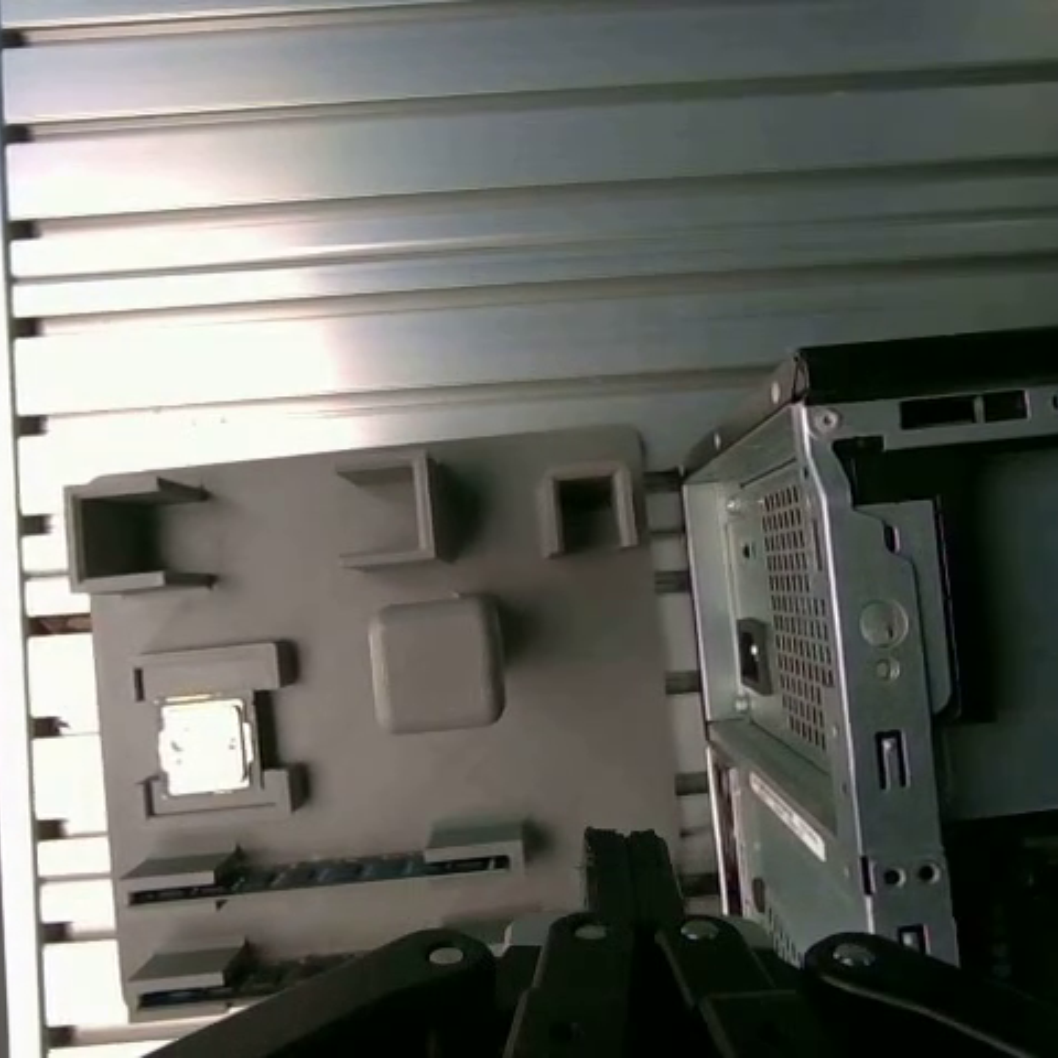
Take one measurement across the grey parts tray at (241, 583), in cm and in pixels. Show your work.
True span: about 21.8 cm
Opposite edges: (101, 731), (661, 662)
Span in pixels = sqrt((661 - 101)^2 + (731 - 662)^2) = 564 px
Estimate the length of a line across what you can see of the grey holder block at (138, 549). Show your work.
True span: about 4.1 cm
Opposite edges: (131, 474), (143, 591)
Span in pixels = sqrt((143 - 131)^2 + (591 - 474)^2) = 118 px
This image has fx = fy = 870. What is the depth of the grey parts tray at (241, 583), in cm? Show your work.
Distance = focal length * true span / span in pixels = 870 * 21.8 / 564 = 33.6 cm
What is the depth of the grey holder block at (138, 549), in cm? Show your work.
Distance = focal length * true span / span in pixels = 870 * 4.1 / 118 = 30.2 cm
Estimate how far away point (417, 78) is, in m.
0.353
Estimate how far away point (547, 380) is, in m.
0.349
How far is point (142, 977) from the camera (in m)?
0.309
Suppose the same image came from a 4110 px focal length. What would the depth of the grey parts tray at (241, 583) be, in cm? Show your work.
Distance = focal length * true span / span in pixels = 4110 * 21.8 / 564 = 158.9 cm
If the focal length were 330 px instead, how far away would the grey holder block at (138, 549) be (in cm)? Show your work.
Distance = focal length * true span / span in pixels = 330 * 4.1 / 118 = 11.5 cm
